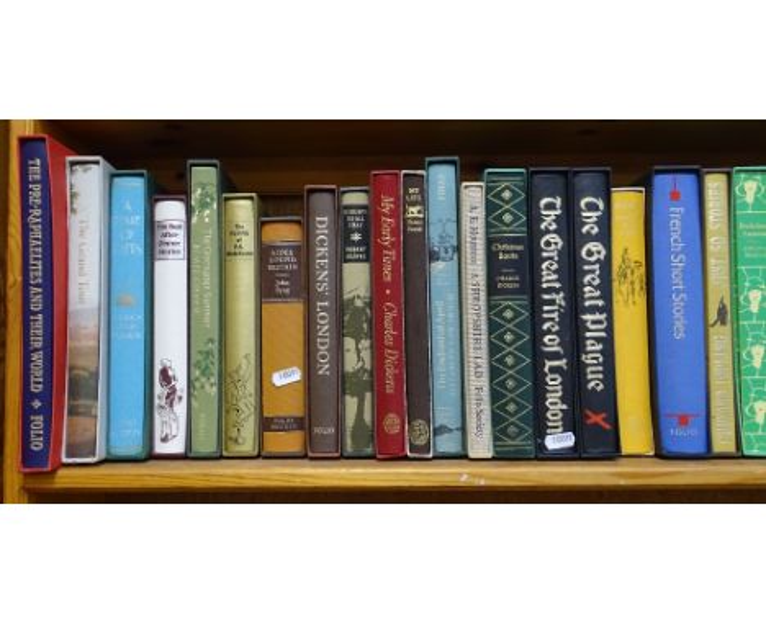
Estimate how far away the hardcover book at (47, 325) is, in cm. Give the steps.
Opposite edges: (43, 135), (43, 472)
Physical size ≈ 35.2 cm
Size in the image = 472 - 135 = 337 px
Focal length ≈ 670 px
Distance = focal length × physical size / size in the image = 670 × 35.2 / 337 = 70.0 cm
